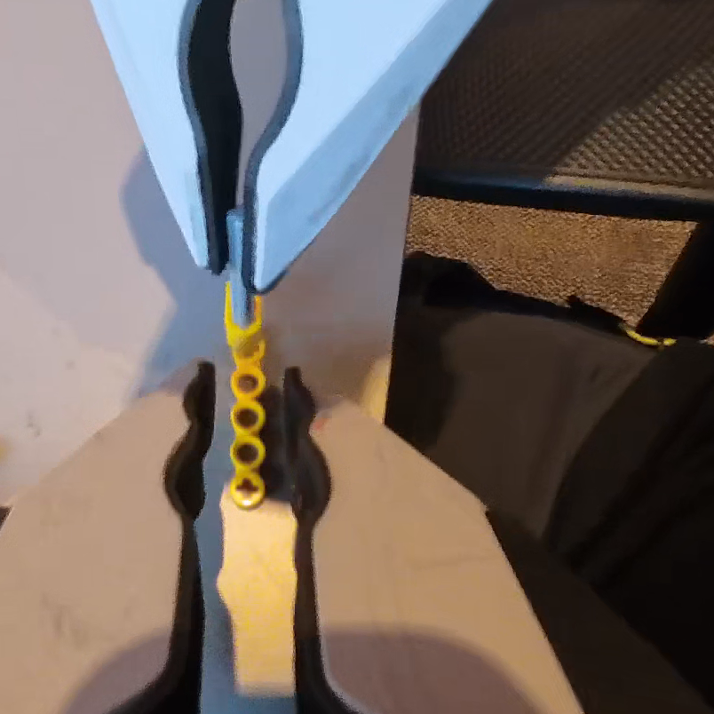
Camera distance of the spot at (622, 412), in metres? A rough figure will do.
0.26 metres.
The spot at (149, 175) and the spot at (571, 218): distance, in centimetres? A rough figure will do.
87 centimetres.
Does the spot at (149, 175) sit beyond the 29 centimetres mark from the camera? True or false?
False.
